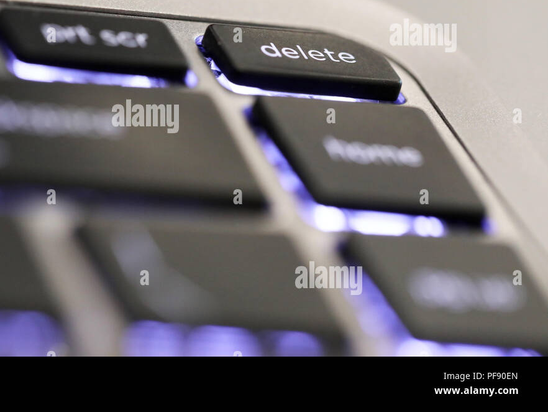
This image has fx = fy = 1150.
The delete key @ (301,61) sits 9 cm from the camera.
